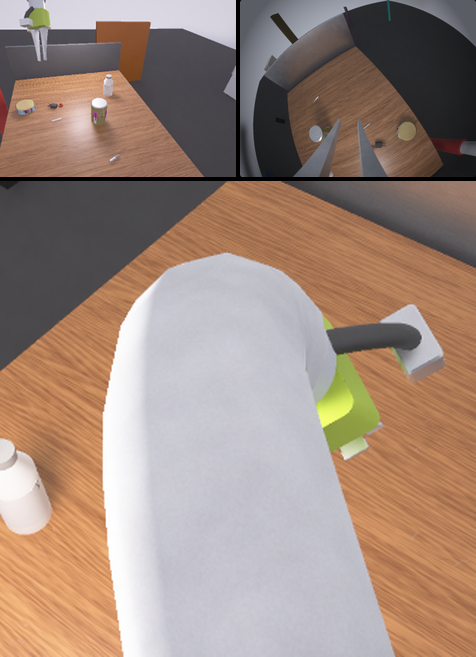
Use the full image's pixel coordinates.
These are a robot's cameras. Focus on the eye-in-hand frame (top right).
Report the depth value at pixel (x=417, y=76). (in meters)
I'd estimate 1.145 meters.
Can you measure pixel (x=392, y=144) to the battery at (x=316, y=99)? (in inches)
I get 18.7 inches.
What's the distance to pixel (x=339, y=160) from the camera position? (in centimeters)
About 33.5 centimeters.
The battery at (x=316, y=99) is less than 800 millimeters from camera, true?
yes
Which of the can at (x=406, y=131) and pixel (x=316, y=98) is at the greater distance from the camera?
Pixel (x=316, y=98) sits farther back.
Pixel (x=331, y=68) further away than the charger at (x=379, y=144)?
yes
